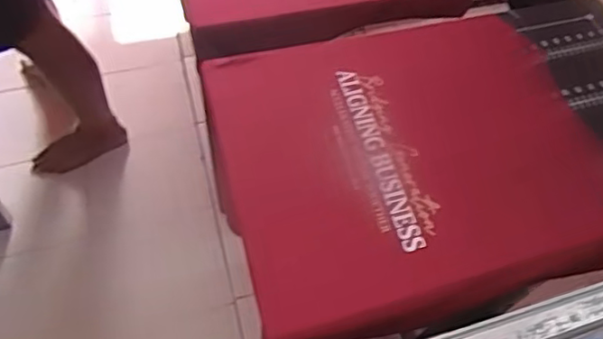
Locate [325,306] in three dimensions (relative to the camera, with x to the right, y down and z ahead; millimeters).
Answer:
(27, 135, 606)

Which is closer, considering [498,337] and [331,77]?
[498,337]

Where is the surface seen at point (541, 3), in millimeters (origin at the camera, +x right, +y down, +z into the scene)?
(367, -259, 871)

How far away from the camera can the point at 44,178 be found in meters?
1.765

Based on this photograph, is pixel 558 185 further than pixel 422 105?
No

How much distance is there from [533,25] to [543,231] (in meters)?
0.343

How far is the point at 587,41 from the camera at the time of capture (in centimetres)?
79.5

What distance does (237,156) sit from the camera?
0.735m

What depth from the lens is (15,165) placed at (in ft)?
5.737

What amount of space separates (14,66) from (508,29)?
1554 mm

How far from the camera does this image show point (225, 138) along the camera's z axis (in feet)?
2.488

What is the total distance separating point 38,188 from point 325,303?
53.36 inches

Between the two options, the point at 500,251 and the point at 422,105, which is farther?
the point at 422,105

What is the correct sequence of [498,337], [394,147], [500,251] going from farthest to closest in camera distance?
[394,147], [500,251], [498,337]

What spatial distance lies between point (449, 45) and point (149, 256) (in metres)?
1.052

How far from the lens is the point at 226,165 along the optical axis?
732mm

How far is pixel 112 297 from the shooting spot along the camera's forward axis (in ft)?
5.105

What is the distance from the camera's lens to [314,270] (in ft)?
2.080

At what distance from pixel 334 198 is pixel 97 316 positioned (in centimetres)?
102.4

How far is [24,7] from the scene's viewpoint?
1.470m

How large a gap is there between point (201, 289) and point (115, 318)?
192 millimetres

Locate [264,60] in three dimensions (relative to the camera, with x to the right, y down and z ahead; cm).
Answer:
(-4.0, -13.8, 80.1)

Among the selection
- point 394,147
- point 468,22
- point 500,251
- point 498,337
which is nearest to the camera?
point 498,337
